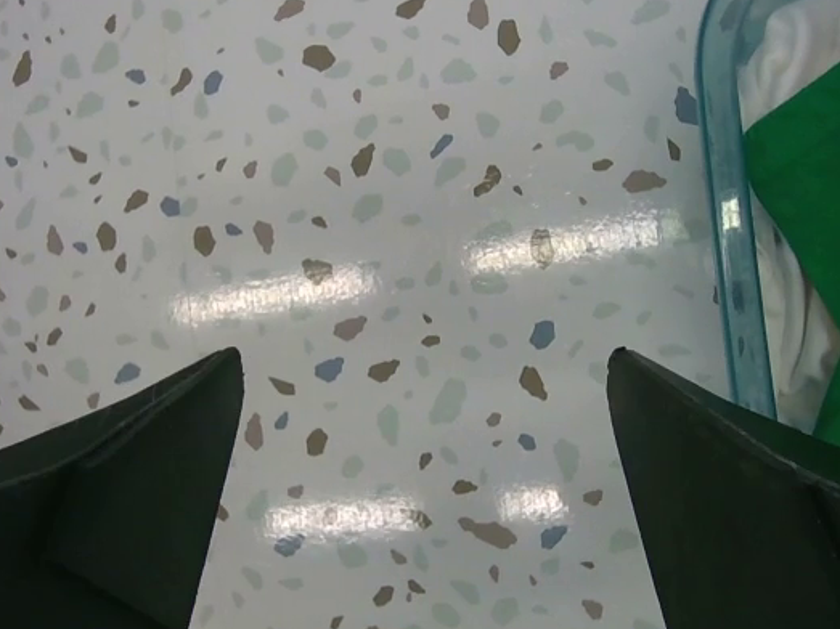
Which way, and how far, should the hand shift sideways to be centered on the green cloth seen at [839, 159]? 15.3cm to the right
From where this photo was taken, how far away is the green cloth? approx. 23.1cm
